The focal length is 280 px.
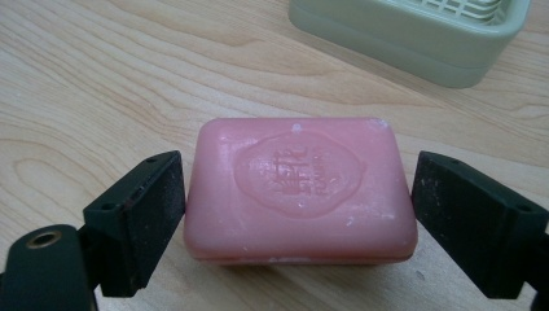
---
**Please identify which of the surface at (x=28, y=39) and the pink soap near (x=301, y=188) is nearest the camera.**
the pink soap near (x=301, y=188)

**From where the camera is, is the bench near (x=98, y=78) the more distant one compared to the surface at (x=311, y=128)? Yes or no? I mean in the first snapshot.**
yes

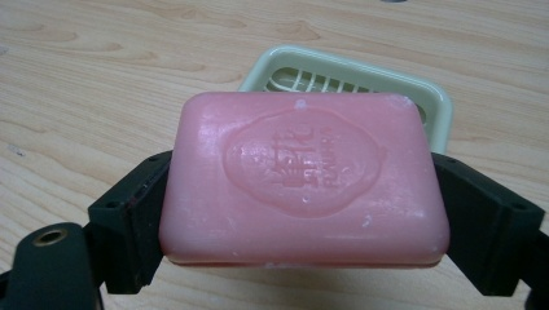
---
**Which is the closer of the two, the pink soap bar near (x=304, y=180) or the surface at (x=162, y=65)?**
the pink soap bar near (x=304, y=180)

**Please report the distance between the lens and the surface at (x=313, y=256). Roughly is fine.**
7 centimetres

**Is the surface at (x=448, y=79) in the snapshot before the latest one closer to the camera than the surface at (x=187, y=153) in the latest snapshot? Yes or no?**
no

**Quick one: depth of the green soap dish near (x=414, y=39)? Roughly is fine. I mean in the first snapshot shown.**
14 centimetres

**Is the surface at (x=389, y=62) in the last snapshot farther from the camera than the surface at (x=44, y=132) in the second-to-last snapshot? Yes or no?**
yes

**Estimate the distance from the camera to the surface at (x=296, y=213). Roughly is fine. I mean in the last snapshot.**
7 centimetres

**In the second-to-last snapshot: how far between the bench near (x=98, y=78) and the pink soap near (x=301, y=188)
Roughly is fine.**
14 centimetres

